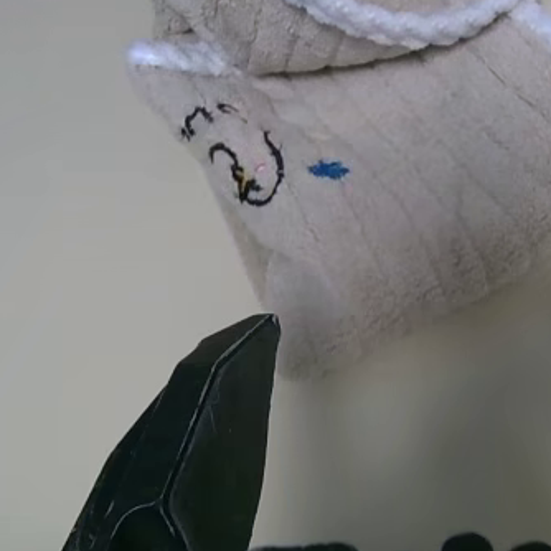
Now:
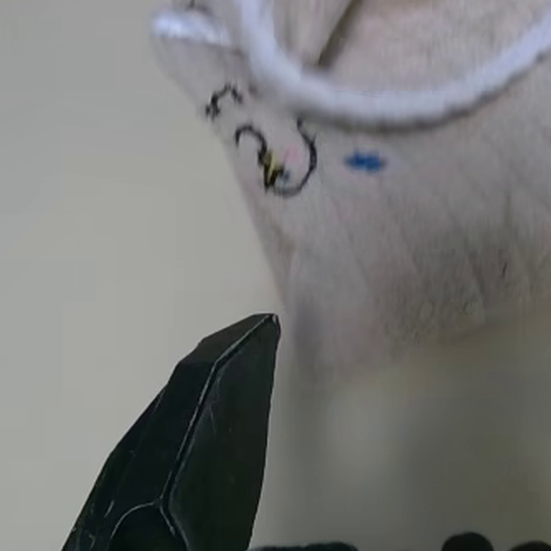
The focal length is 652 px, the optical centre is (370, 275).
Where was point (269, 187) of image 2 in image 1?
[243, 198]
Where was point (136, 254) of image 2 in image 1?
[124, 268]
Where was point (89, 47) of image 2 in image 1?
[76, 71]
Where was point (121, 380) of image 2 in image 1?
[112, 388]
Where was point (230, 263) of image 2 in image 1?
[214, 273]
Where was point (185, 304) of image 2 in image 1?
[172, 313]
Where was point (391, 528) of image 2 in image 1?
[373, 519]
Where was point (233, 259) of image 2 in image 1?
[217, 269]
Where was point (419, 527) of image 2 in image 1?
[399, 517]
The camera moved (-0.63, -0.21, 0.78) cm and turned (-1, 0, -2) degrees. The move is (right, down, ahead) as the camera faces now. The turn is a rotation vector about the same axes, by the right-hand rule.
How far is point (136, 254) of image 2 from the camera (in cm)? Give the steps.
Same point in image 1: (124, 268)
Lens distortion: small
Without the rotation = (124, 268) rotated by (1, 0, 2) degrees = (124, 248)
Disparity in x = 124 − 136 = -12 px
Pixels from centre = 124 − 370 = -246 px
Depth = (focal length × move right − pixels from centre × move ahead) / disparity = (652 × (-0.63) − (-246) × 0.78) / (-12) = (-410.76 − (-191.88)) / (-12) = -218.88 / (-12) = 18.2 cm
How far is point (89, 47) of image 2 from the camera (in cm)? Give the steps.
Same point in image 1: (76, 71)
Lens distortion: small
Without the rotation = (76, 71) rotated by (1, 0, 2) degrees = (82, 48)
Disparity in x = 82 − 89 = -7 px, too small to triangulate
Estimated depth ≈ 22.9 cm
